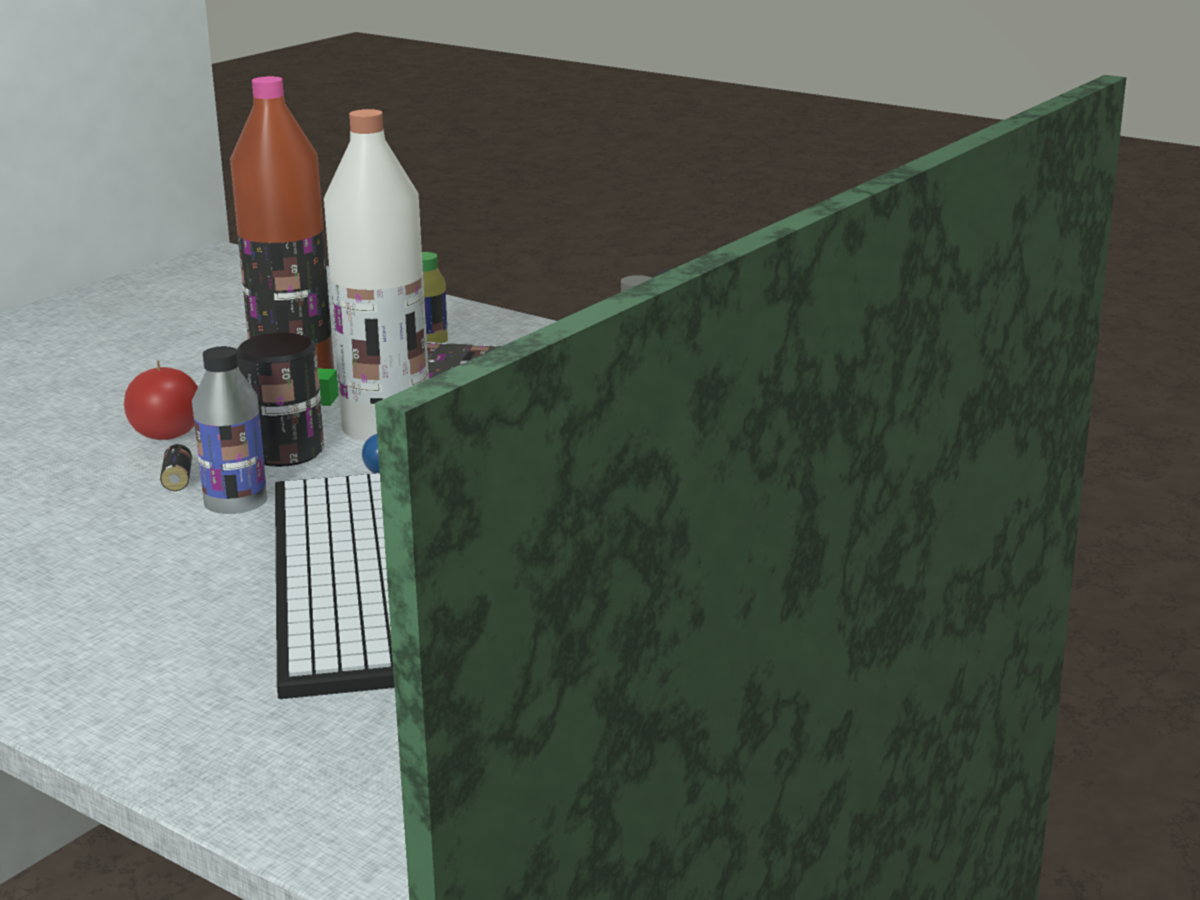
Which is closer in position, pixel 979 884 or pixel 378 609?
pixel 378 609

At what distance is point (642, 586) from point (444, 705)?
183 mm

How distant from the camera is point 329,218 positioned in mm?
1630

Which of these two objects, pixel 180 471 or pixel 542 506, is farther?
pixel 180 471

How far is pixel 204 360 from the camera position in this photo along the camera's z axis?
4.980 feet

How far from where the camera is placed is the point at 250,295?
5.953ft

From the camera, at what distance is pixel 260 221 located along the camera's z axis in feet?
5.81

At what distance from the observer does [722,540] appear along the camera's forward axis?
113.8 cm

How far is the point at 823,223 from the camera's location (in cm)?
115.0

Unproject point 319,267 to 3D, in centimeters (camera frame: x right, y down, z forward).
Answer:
(-29.0, -18.9, 181.6)

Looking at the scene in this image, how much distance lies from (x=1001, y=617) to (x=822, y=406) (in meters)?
0.48

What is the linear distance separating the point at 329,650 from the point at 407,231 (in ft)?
1.59

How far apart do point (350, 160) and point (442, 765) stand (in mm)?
812

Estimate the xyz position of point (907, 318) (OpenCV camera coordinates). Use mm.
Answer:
(226, -96, 1288)

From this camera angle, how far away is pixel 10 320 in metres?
2.04

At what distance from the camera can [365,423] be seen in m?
1.69

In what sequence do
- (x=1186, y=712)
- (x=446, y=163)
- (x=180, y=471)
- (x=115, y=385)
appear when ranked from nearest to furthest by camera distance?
(x=180, y=471)
(x=115, y=385)
(x=1186, y=712)
(x=446, y=163)
